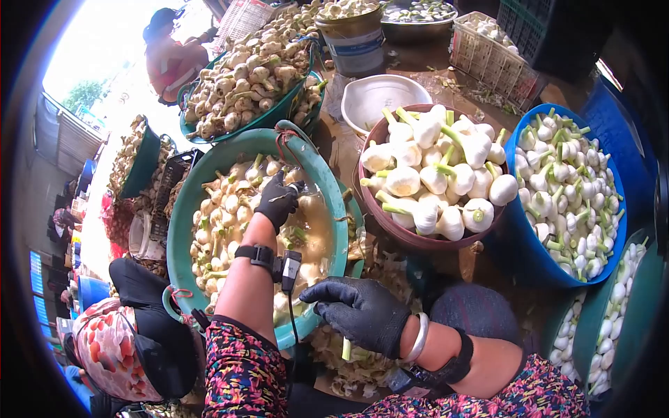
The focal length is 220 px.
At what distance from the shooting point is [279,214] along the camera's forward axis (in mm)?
366

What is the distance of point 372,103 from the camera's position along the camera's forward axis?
0.717 meters

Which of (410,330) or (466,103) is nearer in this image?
(410,330)

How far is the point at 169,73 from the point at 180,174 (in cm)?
70.7

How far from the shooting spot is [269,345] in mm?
221

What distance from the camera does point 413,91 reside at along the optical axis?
2.024ft

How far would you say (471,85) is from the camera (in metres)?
0.882

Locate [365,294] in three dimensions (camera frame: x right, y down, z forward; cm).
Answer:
(1.9, 8.5, 19.8)

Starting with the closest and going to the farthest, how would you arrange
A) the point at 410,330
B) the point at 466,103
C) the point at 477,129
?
the point at 410,330 < the point at 477,129 < the point at 466,103

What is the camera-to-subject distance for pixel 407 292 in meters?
0.599

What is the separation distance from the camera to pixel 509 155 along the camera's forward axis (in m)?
0.404

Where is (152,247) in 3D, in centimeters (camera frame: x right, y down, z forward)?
(-93.1, 18.9, 70.6)

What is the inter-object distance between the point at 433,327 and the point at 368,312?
0.240ft

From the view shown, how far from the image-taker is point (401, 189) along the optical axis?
1.160ft

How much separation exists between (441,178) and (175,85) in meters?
1.604

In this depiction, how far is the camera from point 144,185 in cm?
76.6

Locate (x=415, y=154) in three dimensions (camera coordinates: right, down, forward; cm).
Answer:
(11.7, -9.0, 34.2)

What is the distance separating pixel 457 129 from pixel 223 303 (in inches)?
18.37

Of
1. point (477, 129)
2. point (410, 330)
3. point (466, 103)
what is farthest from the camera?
point (466, 103)

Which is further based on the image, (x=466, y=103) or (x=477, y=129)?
(x=466, y=103)

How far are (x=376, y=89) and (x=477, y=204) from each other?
572 mm

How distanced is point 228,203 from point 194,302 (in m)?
0.293
